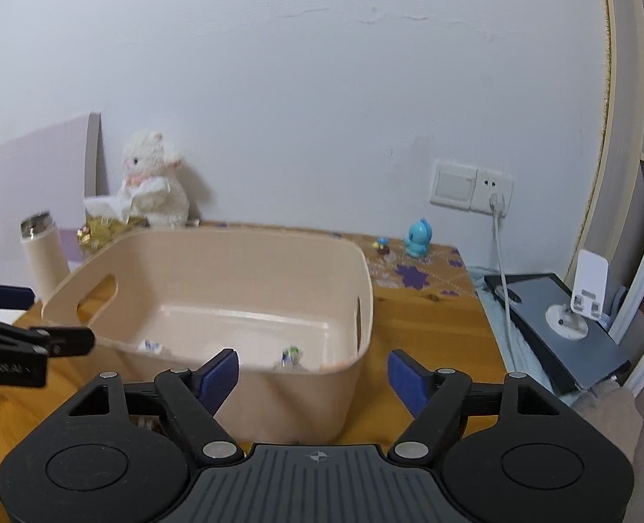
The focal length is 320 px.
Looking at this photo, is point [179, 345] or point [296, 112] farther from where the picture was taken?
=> point [296, 112]
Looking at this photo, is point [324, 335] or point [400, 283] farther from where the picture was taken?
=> point [400, 283]
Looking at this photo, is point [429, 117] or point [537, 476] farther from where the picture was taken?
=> point [429, 117]
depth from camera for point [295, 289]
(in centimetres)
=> 39.2 cm
